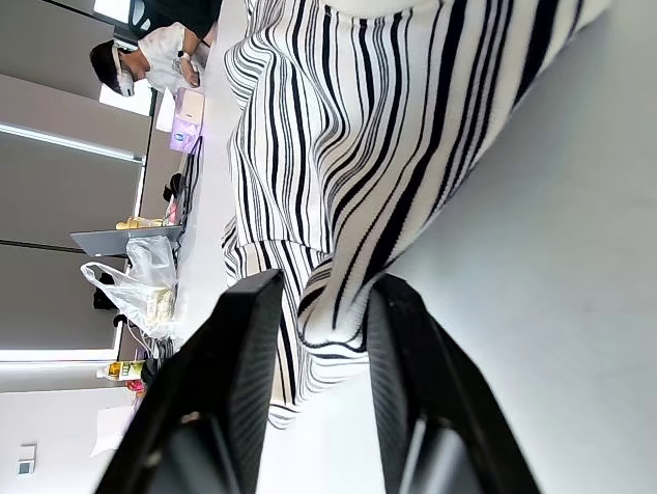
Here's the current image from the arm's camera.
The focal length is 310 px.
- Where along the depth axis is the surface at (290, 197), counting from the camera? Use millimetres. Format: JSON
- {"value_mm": 191}
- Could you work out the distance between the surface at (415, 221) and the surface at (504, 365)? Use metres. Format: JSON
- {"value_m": 0.047}
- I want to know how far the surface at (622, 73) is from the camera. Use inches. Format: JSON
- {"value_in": 2.9}
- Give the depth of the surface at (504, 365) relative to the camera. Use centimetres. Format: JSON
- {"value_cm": 8.3}
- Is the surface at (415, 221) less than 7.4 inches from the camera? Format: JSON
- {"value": true}
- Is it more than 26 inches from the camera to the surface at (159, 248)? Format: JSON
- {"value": true}
